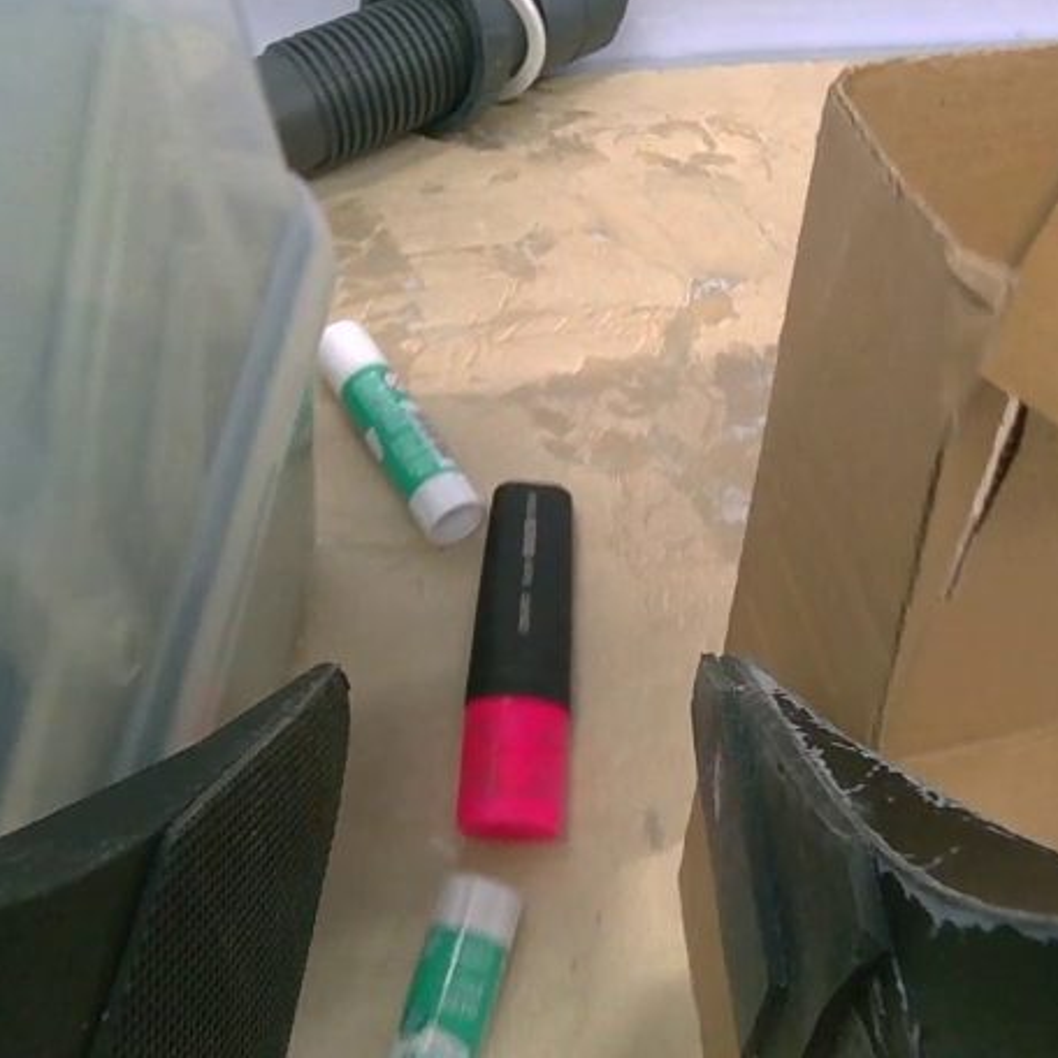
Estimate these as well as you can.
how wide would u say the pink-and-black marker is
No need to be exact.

1 in

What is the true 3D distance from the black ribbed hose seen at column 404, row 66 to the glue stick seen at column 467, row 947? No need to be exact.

12 in

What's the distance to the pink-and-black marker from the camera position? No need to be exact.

11 in

